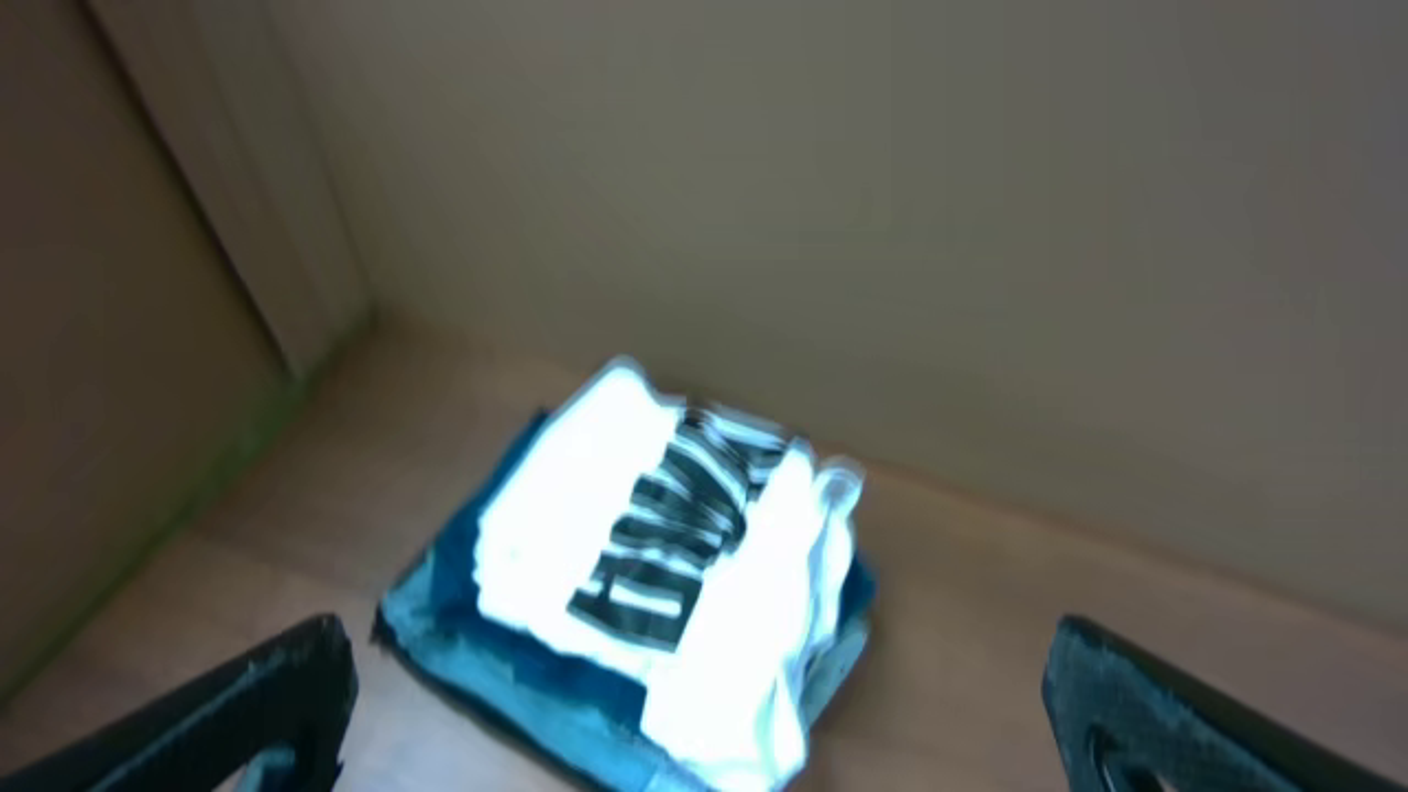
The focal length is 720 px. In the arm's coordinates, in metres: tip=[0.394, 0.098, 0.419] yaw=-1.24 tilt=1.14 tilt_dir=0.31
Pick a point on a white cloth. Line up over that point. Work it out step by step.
White cloth: pixel (751, 603)
Spot straight below the gripper: below the image
Offset right in the image ≈ 0.045 m
Offset up in the image ≈ 0.135 m
Image right, in the arm's axes = (cos(yaw), sin(yaw)) = (cos(-1.24), sin(-1.24)) = (0.325, -0.946)
Image up, in the arm's axes = (-sin(yaw), cos(yaw)) = (0.946, 0.325)
Move = offset right × image right + offset up × image up = 0.045 × (0.325, -0.946) + 0.135 × (0.946, 0.325) = (0.142, 0.001) m
Goal = tip + move = (0.394, 0.098) + (0.142, 0.001) = (0.536, 0.099) m
Length of the move = √(0.142² + 0.001²) = 0.142 m
Already lined up (within 0.02 m)? 0.142 ≥ 0.02, so no
